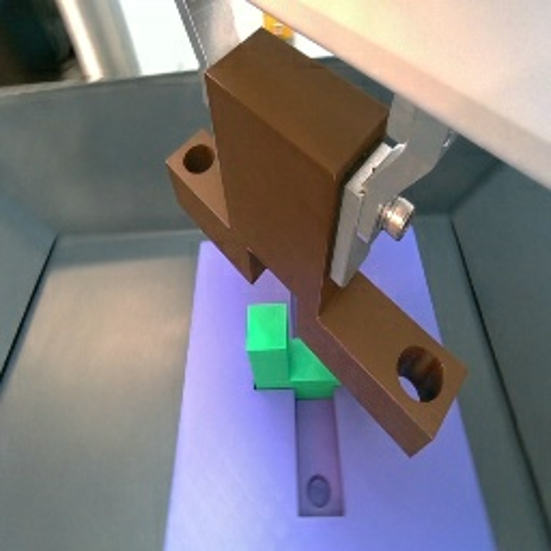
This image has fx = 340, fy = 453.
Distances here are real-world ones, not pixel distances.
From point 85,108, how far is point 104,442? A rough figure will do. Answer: Approx. 27 cm
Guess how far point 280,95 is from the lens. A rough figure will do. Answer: Approx. 11 cm
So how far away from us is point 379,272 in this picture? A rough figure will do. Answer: Approx. 33 cm
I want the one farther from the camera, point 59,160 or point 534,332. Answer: Point 59,160
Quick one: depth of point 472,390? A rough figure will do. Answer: Approx. 33 cm
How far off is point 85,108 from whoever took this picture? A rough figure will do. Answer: Approx. 37 cm
